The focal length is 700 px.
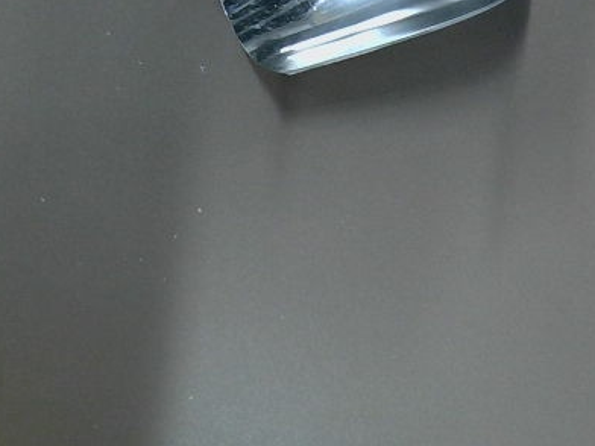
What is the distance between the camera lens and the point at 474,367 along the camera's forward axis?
32.5 cm

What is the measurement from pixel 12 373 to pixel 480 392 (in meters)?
0.219

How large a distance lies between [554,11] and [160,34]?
17.8cm

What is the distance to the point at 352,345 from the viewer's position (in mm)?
326

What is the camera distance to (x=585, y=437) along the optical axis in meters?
0.325

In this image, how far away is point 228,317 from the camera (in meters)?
0.327

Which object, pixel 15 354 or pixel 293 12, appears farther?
pixel 15 354

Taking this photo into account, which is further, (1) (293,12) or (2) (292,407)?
(2) (292,407)

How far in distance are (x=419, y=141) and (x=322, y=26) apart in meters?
0.067

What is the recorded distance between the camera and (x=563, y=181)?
1.048ft

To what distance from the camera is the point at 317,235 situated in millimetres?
324

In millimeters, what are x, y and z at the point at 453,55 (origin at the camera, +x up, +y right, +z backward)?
(76, 70, -318)

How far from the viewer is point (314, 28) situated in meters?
0.302

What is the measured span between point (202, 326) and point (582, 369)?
0.179 m

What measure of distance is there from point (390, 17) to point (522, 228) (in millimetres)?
113

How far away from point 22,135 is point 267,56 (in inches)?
4.63

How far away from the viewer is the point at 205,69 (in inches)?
12.66

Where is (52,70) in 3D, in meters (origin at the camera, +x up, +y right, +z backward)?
(0.068, -0.110, -0.323)

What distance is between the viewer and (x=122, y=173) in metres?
0.325

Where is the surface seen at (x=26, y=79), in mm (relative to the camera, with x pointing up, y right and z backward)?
(64, -122, -324)

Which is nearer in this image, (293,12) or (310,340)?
(293,12)
